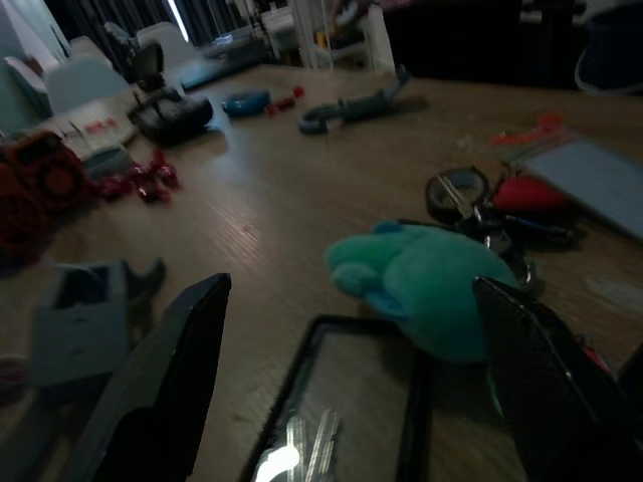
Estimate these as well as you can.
The spot at pixel (314, 372) and the spot at pixel (178, 233) differ in depth, and the closer of them is the spot at pixel (314, 372).
The depth of the spot at pixel (449, 186) is 26.8 cm.
Of the two, the spot at pixel (47, 269) and the spot at pixel (462, 321), the farther is the spot at pixel (47, 269).
